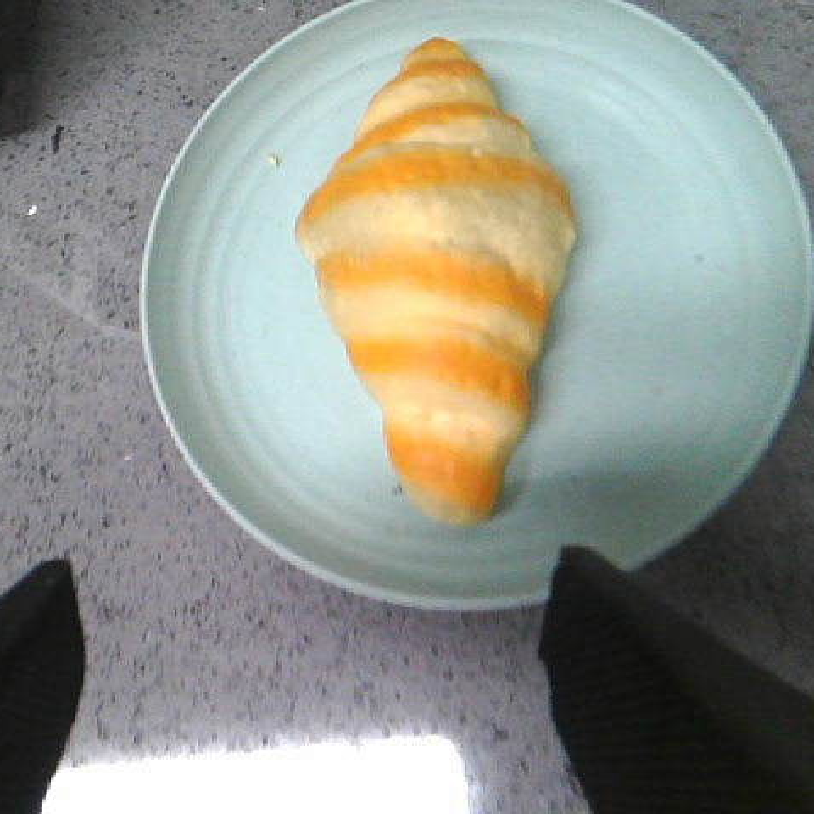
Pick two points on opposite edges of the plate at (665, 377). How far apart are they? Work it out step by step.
Physical span ~ 19.7 cm
Edge pixels: (141, 304), (813, 304)
Span in pixels = 813 - 141 = 672 px
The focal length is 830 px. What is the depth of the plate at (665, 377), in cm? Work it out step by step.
Depth = focal length * physical span / span in pixels = 830 * 19.7 / 672 = 24.3 cm
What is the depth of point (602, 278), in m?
0.265
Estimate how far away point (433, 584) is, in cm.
23.5
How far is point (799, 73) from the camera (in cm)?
27.2
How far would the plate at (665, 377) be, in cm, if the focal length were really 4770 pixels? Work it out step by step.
Depth = focal length * physical span / span in pixels = 4770 * 19.7 / 672 = 139.8 cm
